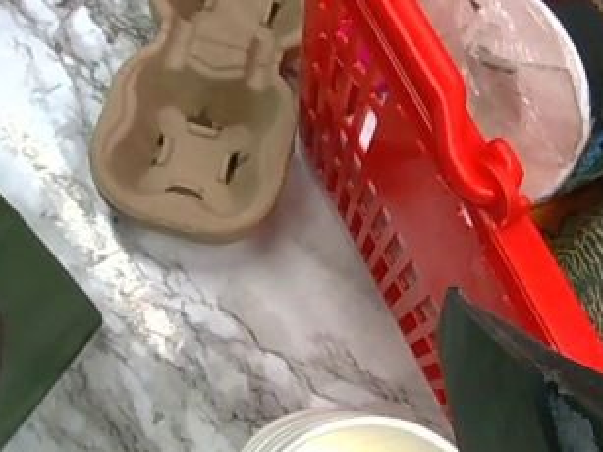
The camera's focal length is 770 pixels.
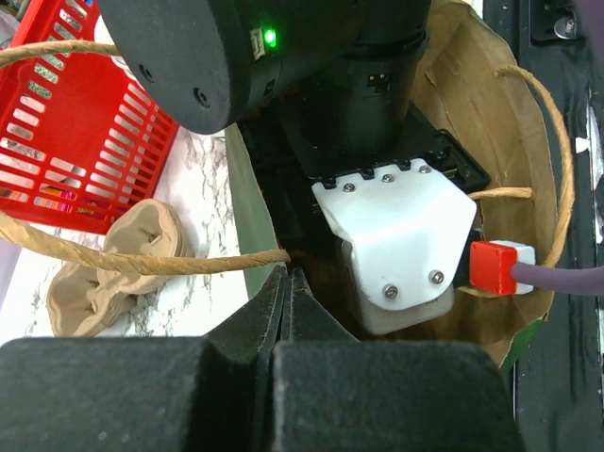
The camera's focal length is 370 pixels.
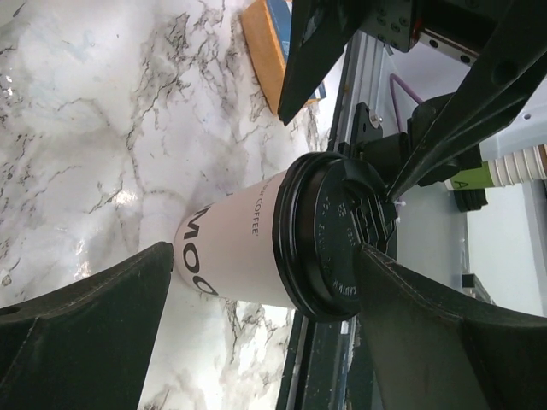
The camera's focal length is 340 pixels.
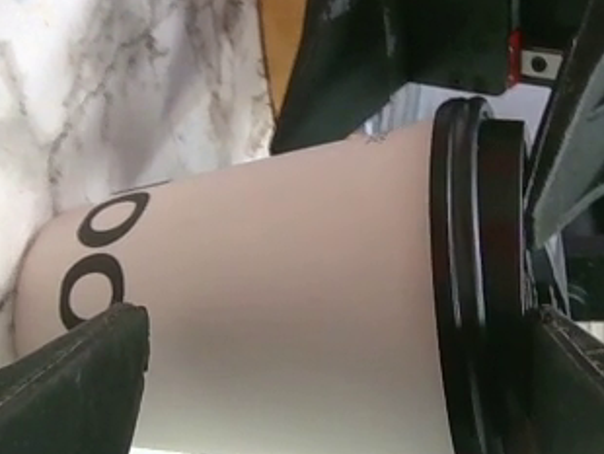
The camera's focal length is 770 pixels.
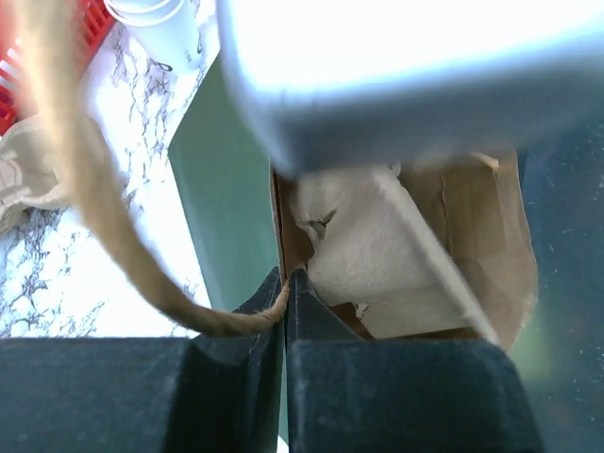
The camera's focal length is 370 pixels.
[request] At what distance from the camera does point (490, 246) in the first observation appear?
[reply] 9.5 in.
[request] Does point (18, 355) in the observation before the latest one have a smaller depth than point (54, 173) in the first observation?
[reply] Yes.
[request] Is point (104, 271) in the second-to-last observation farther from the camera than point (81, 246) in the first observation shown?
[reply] No.
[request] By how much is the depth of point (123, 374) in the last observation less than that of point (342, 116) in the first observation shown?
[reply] 13.3 in.
